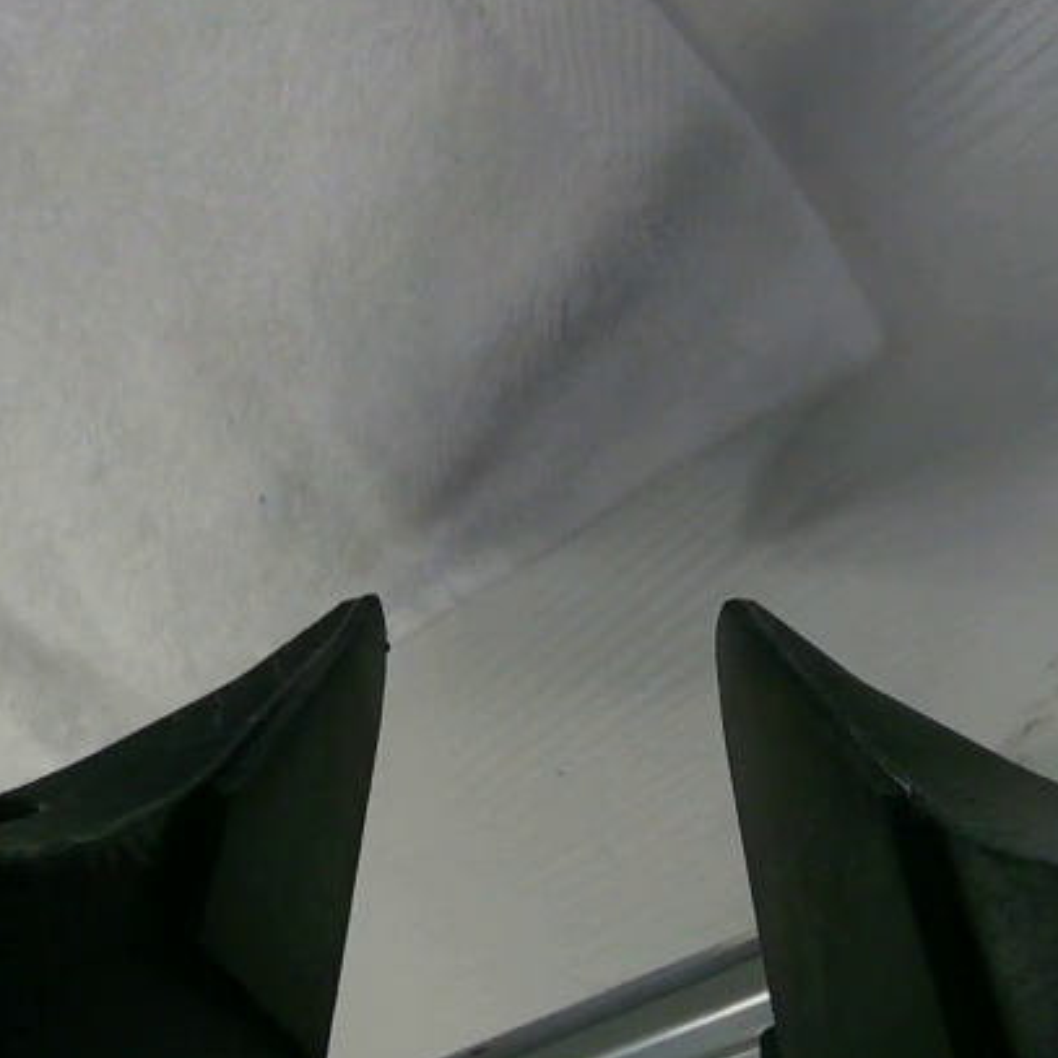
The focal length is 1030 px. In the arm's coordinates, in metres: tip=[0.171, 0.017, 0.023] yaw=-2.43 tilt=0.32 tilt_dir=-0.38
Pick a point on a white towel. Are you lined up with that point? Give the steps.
White towel: pixel (222, 250)
Where the gripper would land: (565, 559)
Offset right in the image ≈ -0.046 m
Offset up in the image ≈ 0.050 m
Image right, in the arm's axes = (cos(yaw), sin(yaw)) = (cos(-2.43), sin(-2.43)) = (-0.757, -0.653)
Image up, in the arm's axes = (-sin(yaw), cos(yaw)) = (0.653, -0.757)
Move = offset right × image right + offset up × image up = -0.046 × (-0.757, -0.653) + 0.050 × (0.653, -0.757) = (0.067, -0.008) m
Target = tip + move = (0.171, 0.017) + (0.067, -0.008) = (0.238, 0.009) m
Distance to move = √(0.067² + (-0.008)²) = 0.067 m
Lined up (within 0.02 m)? 0.067 ≥ 0.02, so no
